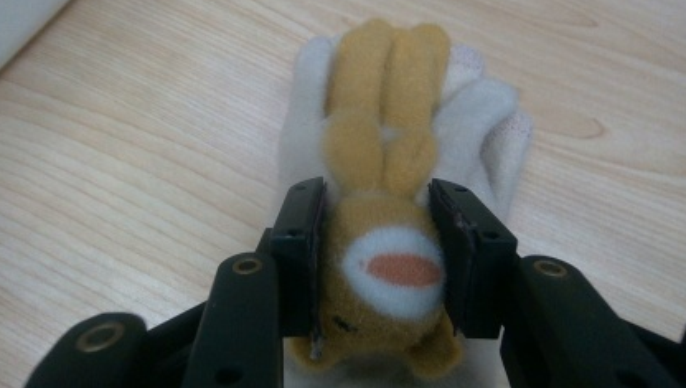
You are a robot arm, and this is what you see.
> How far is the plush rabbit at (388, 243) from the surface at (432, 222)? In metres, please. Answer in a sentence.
I get 0.016 m.
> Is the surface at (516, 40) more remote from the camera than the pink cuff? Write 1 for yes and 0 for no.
I don't see a pink cuff.
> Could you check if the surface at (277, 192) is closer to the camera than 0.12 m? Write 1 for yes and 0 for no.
0
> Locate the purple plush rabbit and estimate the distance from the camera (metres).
This image doesn't seem to have a purple plush rabbit in it.
